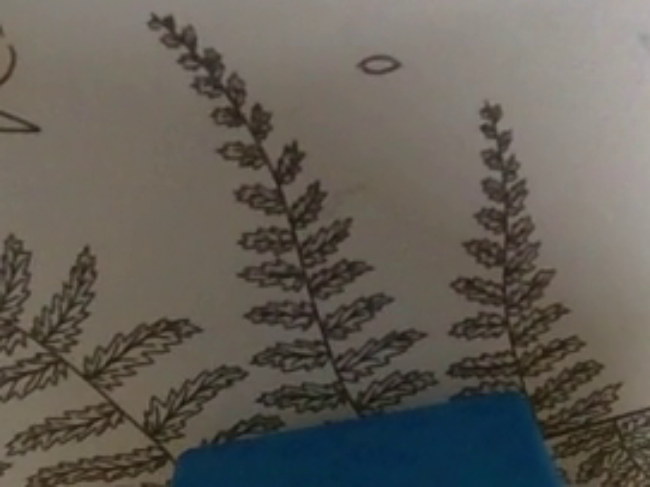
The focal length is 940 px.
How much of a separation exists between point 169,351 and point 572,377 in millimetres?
38

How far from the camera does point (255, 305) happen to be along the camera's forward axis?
8.5 cm

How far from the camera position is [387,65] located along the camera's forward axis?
7.8 centimetres

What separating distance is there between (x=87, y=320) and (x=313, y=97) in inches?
1.13

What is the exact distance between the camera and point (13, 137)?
0.080 m

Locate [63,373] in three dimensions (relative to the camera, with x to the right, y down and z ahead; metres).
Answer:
(-0.024, 0.012, 0.087)

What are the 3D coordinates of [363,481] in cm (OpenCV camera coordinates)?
(0.3, 1.9, 7.6)

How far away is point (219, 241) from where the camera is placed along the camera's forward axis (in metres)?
0.083

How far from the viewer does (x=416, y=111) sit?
0.079 meters

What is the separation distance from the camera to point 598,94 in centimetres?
7.9

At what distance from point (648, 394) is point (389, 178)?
0.033m

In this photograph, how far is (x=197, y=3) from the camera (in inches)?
3.01

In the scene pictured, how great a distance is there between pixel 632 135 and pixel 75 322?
5.2 cm

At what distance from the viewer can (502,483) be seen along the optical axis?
0.235 feet

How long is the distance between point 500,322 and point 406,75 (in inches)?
0.97

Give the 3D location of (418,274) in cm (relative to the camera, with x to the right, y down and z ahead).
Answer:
(0.9, 0.3, 8.4)

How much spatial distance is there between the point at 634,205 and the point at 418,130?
0.021 metres

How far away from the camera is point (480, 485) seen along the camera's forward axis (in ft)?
0.236
